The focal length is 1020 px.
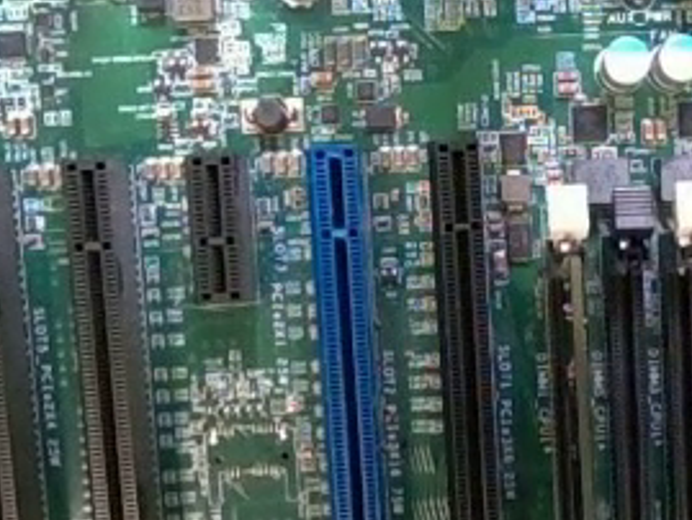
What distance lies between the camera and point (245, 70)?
0.613 ft

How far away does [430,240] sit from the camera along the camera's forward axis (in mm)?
182

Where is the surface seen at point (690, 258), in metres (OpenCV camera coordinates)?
(0.060, -0.001, 0.171)

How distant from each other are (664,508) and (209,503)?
83 millimetres

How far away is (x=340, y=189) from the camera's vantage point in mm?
178

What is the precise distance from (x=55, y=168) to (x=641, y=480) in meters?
0.117

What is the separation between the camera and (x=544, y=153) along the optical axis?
18.0 cm

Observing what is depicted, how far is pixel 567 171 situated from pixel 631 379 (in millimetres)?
39

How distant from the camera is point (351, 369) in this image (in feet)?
0.577

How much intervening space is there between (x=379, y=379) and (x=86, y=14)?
0.267ft

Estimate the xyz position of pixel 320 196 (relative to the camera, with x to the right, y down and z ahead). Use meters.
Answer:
(-0.004, -0.010, 0.177)

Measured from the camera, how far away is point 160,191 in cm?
18.8

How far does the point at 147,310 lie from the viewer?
18.8 cm

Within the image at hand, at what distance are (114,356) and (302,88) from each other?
0.057m

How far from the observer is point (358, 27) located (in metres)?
0.185

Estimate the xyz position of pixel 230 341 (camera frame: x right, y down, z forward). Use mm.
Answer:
(-20, 15, 186)

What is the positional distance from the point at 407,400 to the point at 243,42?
6.9 centimetres

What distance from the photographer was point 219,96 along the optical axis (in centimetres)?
18.7
